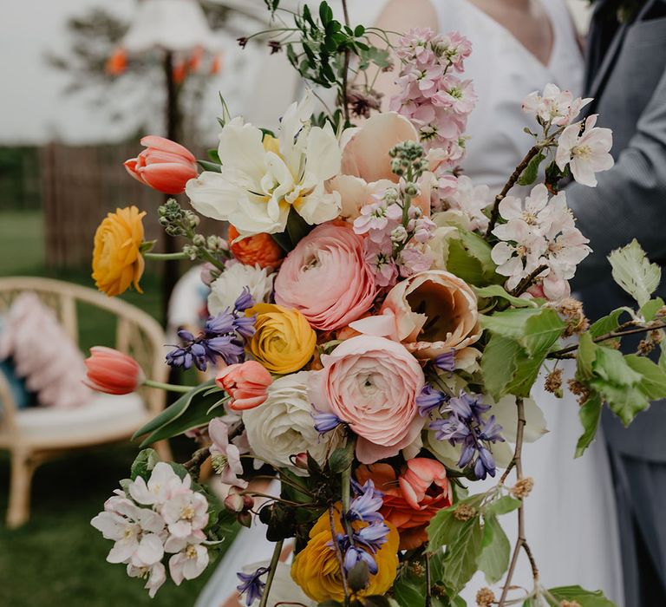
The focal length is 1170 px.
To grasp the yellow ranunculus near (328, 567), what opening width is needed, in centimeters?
7.0cm.
